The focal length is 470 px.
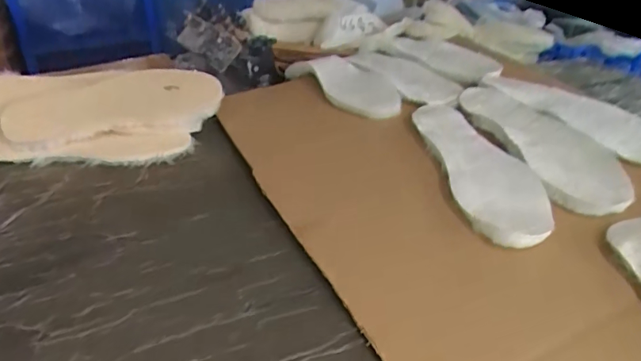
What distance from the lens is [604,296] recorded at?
16.36 inches

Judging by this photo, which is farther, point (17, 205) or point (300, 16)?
point (300, 16)

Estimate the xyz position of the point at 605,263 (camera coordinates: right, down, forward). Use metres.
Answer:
(0.267, 0.077, 0.442)

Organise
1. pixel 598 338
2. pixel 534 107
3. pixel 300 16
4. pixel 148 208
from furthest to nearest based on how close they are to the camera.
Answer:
pixel 300 16 > pixel 534 107 > pixel 148 208 > pixel 598 338

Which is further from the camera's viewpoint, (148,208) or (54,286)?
(148,208)

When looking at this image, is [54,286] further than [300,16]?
No

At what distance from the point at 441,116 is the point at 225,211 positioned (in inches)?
12.64

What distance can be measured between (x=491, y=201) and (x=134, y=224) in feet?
1.289

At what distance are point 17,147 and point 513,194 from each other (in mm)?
588

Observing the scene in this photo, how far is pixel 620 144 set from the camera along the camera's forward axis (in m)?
0.571

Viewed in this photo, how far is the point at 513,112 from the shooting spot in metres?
0.645

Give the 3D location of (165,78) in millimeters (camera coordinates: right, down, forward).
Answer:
(-223, -145, 674)

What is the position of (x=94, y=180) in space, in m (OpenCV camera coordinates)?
(-0.280, 0.000, 0.583)

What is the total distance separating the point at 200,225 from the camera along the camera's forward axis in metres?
0.531

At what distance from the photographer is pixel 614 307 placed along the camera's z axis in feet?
1.327

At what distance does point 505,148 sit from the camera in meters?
0.596

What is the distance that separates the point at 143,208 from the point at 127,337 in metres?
0.186

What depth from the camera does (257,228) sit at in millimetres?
529

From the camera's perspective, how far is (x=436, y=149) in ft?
1.961

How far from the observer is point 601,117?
598 mm

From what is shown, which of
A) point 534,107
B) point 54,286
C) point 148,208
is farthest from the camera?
point 534,107

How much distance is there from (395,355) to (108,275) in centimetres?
28.3

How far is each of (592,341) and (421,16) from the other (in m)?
0.888
